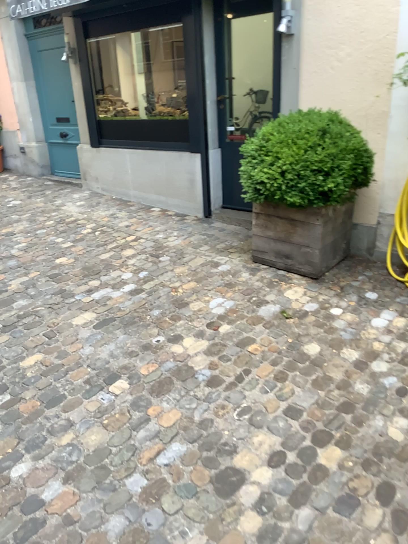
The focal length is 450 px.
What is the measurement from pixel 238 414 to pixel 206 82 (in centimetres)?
330

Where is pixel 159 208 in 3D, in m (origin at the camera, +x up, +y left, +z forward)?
(0.64, 0.48, 4.95)

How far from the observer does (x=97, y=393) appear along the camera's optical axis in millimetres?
2215

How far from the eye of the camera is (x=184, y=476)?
1766 millimetres

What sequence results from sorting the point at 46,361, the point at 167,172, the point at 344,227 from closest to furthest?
the point at 46,361 < the point at 344,227 < the point at 167,172

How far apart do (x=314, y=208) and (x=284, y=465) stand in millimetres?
1827

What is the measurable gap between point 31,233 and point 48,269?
0.93 meters

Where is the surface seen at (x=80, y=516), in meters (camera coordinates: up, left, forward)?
(-0.89, 0.44, 1.60)

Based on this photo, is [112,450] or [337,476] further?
[112,450]

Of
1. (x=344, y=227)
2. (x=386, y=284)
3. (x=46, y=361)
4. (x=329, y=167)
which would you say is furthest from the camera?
(x=344, y=227)

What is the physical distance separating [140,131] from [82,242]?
1.59 metres

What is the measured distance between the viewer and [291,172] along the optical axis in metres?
2.98

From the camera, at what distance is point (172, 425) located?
6.61ft

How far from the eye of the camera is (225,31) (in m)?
4.32

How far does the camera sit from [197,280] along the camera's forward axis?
10.9ft

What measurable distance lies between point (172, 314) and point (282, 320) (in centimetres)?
70

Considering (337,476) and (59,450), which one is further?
(59,450)

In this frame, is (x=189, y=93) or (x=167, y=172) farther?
(x=167, y=172)

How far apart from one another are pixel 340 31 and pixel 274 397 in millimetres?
2696

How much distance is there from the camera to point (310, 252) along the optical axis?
324 centimetres

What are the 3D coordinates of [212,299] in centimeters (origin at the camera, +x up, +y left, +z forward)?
(-23, -6, 306)

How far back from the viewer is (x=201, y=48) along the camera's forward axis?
165 inches

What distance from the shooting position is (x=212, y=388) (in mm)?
2230
